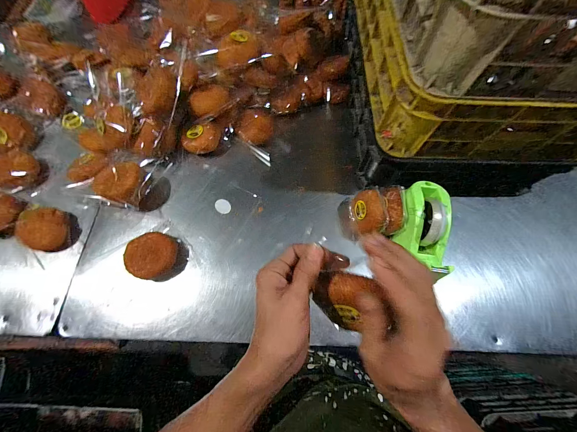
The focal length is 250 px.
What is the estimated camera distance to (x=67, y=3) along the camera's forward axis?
0.782 m

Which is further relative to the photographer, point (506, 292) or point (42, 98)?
point (42, 98)

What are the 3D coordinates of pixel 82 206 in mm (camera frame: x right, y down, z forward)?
(-457, -22, 544)

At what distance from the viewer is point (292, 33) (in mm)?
627

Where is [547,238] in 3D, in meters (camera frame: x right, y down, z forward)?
(0.561, 0.048, 0.534)

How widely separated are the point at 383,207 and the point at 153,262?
0.449 meters

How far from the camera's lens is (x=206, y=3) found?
68.8cm

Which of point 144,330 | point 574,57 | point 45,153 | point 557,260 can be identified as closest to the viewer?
point 574,57

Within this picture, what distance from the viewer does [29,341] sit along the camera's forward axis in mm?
459

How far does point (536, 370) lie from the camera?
2.499 ft

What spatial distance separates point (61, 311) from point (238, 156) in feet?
1.543

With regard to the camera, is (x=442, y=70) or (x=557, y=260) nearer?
(x=442, y=70)

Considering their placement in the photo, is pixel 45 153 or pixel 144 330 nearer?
pixel 144 330

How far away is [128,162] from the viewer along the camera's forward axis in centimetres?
51.8

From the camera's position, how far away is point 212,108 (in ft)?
1.853

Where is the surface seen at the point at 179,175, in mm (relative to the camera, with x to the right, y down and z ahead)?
(-252, -94, 566)

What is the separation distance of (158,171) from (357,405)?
56.0 cm

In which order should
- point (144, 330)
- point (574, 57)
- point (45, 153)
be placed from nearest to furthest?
point (574, 57) → point (144, 330) → point (45, 153)

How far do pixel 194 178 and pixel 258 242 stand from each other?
0.215m

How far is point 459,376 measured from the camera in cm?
77.2

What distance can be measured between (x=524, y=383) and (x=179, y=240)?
3.533 feet

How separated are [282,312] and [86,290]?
48.0cm

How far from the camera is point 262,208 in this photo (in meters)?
0.548
